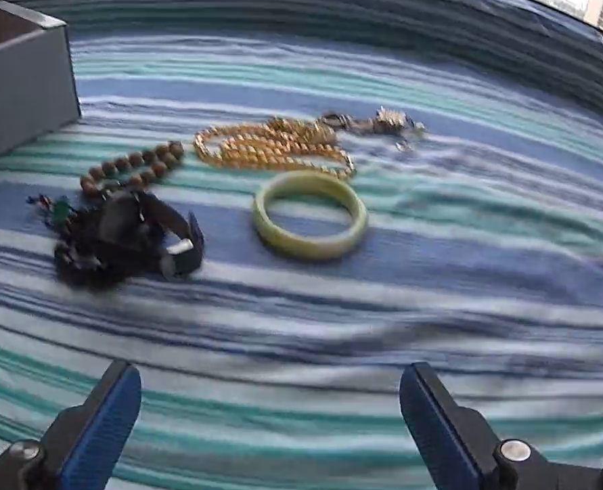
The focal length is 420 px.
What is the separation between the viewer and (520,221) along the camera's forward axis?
0.296 meters

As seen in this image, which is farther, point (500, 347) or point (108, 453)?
point (500, 347)

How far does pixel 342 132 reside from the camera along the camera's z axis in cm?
35.7

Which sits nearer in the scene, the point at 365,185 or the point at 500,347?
the point at 500,347

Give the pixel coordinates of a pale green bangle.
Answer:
(309, 214)

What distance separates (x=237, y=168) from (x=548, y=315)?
0.797 ft

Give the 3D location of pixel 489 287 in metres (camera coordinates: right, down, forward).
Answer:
(0.120, 0.027, 0.245)

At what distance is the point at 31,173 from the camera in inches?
10.89

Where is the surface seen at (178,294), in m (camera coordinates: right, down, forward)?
(-0.066, 0.027, 0.216)

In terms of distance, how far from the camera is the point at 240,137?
1.082 feet

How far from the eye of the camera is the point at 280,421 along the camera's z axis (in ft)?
0.569

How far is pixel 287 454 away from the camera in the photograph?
162 millimetres

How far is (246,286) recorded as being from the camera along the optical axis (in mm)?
226

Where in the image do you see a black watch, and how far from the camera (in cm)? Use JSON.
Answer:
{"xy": [146, 233], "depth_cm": 23.4}

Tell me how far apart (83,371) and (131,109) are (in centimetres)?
26.9

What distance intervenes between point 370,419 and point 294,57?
1.446 feet

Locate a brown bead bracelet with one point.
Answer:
(131, 167)

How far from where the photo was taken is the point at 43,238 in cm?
23.2

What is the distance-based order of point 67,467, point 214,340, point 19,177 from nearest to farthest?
point 67,467 → point 214,340 → point 19,177

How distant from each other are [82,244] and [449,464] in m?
0.223
